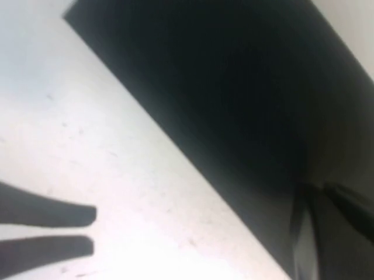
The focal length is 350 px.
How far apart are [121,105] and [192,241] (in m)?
0.079

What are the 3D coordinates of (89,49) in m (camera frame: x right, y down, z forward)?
(-0.046, -0.048, 0.173)

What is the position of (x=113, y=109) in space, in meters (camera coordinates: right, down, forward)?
(-0.036, -0.019, 0.174)

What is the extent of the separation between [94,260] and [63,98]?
9.2cm

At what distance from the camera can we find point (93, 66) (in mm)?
174

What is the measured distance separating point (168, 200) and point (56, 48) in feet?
0.309

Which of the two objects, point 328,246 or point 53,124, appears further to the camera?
point 53,124

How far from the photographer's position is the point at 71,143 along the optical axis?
18.6cm

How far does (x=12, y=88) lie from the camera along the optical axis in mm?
189

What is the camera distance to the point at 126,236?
0.192m

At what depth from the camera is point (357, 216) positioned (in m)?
0.094

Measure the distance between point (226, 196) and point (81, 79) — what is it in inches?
3.64

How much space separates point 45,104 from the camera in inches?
7.30

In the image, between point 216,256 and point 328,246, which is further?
point 216,256

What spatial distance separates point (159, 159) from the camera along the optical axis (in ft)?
0.574

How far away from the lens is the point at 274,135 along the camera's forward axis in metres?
0.165

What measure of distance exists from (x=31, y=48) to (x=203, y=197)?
0.114m

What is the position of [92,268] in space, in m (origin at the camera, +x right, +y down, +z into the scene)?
(-0.054, 0.070, 0.205)

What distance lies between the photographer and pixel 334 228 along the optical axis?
0.089 meters

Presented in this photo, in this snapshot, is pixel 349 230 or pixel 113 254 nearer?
pixel 349 230

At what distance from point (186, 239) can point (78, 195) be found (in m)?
0.063
